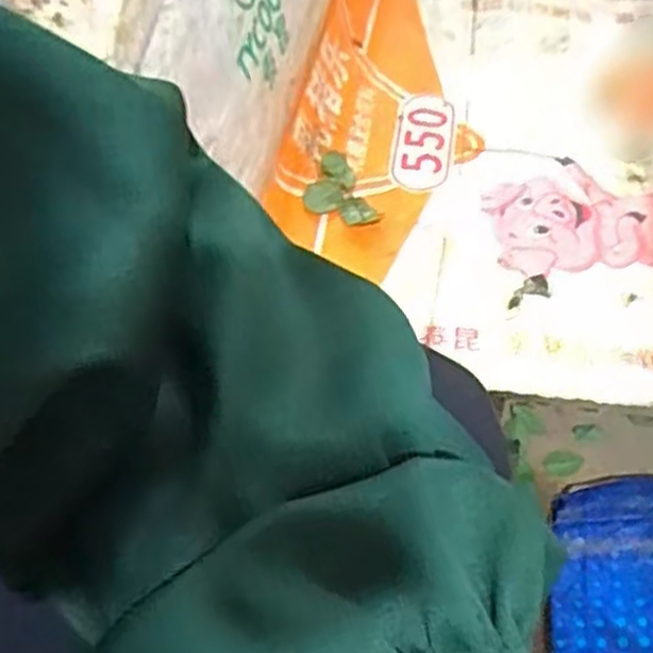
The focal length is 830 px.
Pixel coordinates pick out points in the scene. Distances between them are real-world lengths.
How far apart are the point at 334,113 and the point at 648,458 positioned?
1.500ft

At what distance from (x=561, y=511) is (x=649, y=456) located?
109mm

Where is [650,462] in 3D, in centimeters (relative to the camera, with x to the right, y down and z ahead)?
(29.6, 12.4, 72.2)

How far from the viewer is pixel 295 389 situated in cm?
22.4

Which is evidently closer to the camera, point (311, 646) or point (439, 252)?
point (311, 646)

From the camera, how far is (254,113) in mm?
629

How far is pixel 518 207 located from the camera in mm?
792

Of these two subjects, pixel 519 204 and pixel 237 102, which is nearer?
pixel 237 102

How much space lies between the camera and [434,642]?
0.19 m

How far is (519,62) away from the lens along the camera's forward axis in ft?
3.19

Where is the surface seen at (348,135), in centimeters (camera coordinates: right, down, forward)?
(2.4, -19.2, 84.9)

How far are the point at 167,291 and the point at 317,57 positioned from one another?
2.192ft

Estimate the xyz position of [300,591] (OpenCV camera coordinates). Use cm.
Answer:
(-0.6, 6.0, 18.7)

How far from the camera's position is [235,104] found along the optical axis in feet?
1.95

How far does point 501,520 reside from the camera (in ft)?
0.69

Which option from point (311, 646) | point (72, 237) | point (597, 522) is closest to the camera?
point (311, 646)

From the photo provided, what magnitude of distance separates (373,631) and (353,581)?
1.2 centimetres

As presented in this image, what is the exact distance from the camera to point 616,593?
0.61 metres

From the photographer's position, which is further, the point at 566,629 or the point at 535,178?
the point at 535,178

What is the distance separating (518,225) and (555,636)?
14.71 inches

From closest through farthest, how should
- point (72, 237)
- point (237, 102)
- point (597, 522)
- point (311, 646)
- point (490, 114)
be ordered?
point (311, 646)
point (72, 237)
point (237, 102)
point (597, 522)
point (490, 114)

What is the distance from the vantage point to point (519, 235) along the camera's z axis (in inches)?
30.38

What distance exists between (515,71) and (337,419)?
0.84 metres
